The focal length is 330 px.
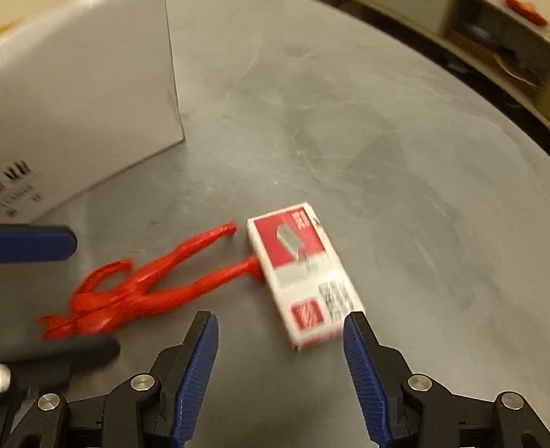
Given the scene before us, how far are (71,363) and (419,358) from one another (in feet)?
0.510

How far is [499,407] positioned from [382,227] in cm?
12.8

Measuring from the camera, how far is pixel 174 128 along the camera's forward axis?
7.17 inches

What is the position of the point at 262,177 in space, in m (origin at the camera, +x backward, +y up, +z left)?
(-0.191, 0.027, 0.007)

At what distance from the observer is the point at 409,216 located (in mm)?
183

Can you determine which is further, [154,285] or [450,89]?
[450,89]

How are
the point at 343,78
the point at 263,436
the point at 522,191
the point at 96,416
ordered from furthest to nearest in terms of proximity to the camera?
the point at 343,78 > the point at 522,191 > the point at 263,436 > the point at 96,416

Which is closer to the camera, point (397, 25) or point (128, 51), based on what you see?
point (128, 51)

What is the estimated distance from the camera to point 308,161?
0.201 m

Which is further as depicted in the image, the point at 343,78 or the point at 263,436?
the point at 343,78

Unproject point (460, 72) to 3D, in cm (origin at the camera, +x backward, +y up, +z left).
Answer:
(-122.0, 71.0, -85.5)

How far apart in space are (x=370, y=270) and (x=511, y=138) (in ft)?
0.738

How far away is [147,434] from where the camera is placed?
0.194 feet

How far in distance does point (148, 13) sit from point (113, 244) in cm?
11.8

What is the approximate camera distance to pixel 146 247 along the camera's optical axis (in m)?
0.161

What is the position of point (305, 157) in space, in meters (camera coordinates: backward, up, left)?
(-0.203, 0.042, -0.019)

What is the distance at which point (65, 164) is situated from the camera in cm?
14.6

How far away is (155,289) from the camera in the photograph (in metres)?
0.146

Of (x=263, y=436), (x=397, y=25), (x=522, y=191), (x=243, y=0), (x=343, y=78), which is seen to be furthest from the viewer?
(x=397, y=25)

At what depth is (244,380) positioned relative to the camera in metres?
0.128

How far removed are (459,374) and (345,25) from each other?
383mm

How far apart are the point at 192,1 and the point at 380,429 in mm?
500

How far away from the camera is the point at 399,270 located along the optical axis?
16.3 centimetres
